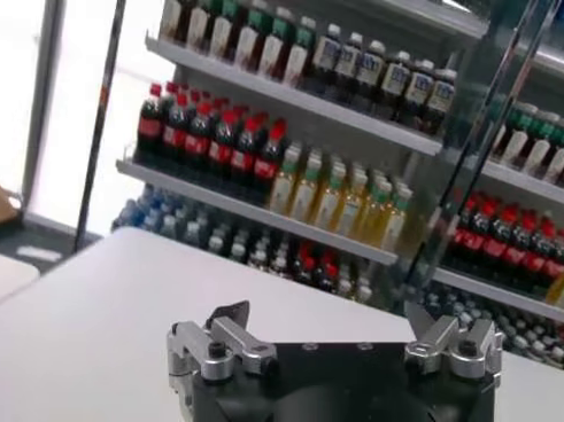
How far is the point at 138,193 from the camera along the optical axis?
171.6 centimetres

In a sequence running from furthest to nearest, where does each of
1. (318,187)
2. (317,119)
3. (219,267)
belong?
(317,119)
(318,187)
(219,267)

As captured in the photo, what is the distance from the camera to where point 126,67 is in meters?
1.609

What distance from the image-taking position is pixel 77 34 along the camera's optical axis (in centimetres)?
169.7

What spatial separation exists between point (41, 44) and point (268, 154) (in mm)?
1265

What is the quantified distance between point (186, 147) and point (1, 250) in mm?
1189

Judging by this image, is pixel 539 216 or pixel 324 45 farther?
pixel 539 216

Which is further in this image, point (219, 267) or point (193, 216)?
point (193, 216)

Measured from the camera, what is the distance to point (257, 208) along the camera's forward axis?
1143 millimetres

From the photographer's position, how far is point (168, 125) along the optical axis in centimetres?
112.1

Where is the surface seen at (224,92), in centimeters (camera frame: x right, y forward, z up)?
(-20.6, 139.8, 43.1)

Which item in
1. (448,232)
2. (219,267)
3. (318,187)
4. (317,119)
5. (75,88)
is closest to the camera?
(219,267)

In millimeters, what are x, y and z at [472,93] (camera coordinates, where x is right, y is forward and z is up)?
(517, 995, 319)

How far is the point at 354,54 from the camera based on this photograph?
1.062 meters

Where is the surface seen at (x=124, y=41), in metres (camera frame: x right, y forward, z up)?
(-0.638, 1.589, 0.688)

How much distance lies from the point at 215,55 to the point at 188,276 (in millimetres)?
767

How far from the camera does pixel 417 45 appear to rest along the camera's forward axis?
49.46 inches

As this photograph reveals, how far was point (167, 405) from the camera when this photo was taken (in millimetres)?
347

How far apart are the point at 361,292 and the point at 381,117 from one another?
1.804 ft

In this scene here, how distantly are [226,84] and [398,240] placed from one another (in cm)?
81.4

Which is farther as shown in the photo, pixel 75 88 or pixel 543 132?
pixel 75 88

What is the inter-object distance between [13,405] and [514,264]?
1.266m

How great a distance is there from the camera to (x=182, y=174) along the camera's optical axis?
1164 millimetres
